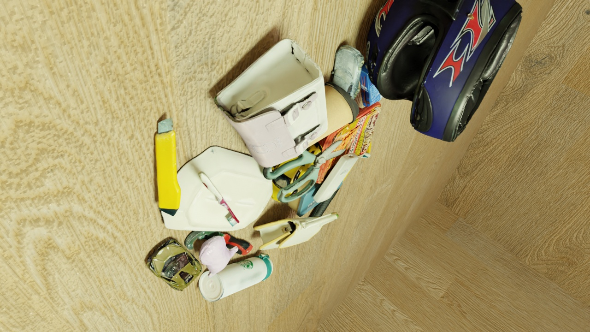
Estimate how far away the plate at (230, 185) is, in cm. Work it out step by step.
Edges: (162, 210), (263, 210)
Physical span ~ 17.8 cm
Span in the image = 263 - 162 = 101 px
Focal length ~ 420 px
Depth = focal length * physical span / span in the image = 420 * 17.8 / 101 = 74.0 cm
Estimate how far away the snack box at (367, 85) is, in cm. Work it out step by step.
Edges: (361, 67), (379, 101)
Physical span ~ 8.7 cm
Span in the image = sqrt((379 - 361)**2 + (101 - 67)**2) = 38 px
Depth = focal length * physical span / span in the image = 420 * 8.7 / 38 = 96.2 cm
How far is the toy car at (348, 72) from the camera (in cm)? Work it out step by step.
Edges: (344, 45), (353, 99)
Physical span ~ 10.5 cm
Span in the image = sqrt((353 - 344)**2 + (99 - 45)**2) = 55 px
Depth = focal length * physical span / span in the image = 420 * 10.5 / 55 = 80.2 cm
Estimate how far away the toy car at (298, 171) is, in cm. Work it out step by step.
Edges: (320, 146), (271, 196)
Physical span ~ 14.4 cm
Span in the image = sqrt((320 - 271)**2 + (196 - 146)**2) = 70 px
Depth = focal length * physical span / span in the image = 420 * 14.4 / 70 = 86.4 cm
